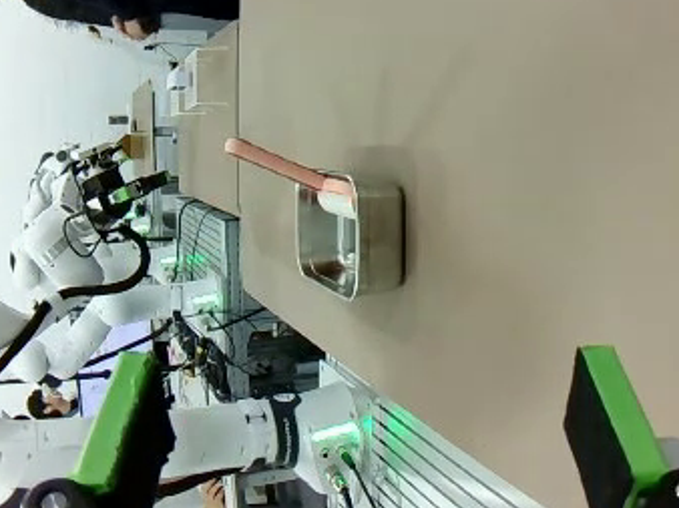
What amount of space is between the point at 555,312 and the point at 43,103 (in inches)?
171.80

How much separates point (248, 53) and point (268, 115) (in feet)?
0.57

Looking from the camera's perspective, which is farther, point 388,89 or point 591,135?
point 388,89

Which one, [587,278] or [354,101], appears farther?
[354,101]

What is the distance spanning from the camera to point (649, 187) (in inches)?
16.36

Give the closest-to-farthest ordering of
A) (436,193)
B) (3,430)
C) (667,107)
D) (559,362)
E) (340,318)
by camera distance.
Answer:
(667,107) < (559,362) < (436,193) < (340,318) < (3,430)

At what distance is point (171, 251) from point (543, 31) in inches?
122.49

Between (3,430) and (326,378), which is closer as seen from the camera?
(3,430)

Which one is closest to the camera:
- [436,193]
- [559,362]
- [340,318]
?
[559,362]

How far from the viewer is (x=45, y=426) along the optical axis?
3.513 ft

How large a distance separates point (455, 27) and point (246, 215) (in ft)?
2.49

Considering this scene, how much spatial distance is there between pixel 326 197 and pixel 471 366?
0.805 ft

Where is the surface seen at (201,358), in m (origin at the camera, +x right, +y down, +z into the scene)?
(-0.488, 0.375, 2.545)

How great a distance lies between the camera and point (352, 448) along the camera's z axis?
1.21 metres

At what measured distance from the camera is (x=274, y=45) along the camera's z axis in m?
1.11

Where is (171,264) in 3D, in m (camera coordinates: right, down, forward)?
(-0.767, 0.054, 3.280)

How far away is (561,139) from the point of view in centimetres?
49.1

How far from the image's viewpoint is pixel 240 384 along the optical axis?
230.0cm

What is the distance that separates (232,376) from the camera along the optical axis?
7.550 feet

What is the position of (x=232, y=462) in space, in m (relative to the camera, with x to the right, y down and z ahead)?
(-0.177, 0.344, 1.158)

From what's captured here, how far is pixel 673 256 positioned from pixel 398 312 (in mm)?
381

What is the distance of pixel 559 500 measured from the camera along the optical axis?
1.691ft

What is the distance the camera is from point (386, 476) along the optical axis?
1.17 m
